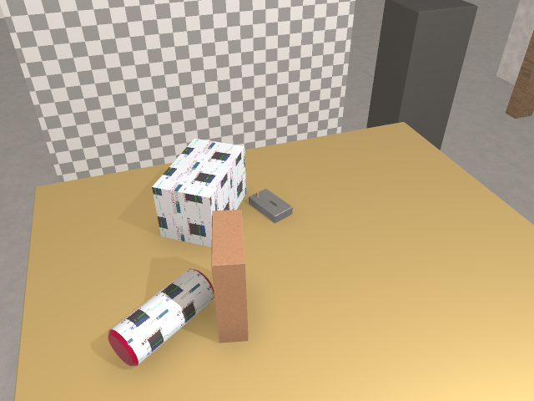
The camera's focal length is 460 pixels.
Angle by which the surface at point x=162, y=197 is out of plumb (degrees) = 0
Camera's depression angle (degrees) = 37
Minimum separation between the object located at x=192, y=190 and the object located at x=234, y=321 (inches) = 3
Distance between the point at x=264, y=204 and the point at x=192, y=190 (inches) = 6
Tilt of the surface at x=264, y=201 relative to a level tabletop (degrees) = 0
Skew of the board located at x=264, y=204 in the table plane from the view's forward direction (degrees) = 40
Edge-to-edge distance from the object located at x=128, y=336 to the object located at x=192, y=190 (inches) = 3
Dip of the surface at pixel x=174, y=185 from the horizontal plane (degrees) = 0
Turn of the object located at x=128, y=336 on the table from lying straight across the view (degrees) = 51
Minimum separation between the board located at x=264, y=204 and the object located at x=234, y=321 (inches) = 6
